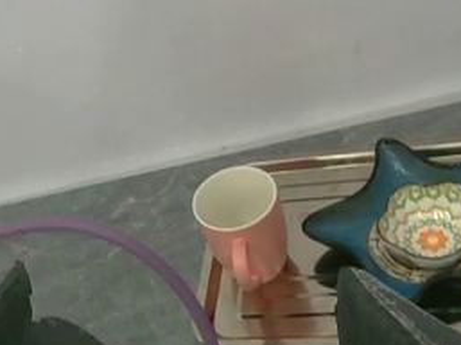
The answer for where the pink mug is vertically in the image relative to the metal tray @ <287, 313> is up.
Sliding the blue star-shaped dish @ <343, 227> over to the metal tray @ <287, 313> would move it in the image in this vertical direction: down.
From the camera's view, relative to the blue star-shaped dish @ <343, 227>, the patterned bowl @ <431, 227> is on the right.
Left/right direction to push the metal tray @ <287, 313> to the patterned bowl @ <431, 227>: right.
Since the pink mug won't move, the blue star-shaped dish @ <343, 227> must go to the left in the image to meet it.
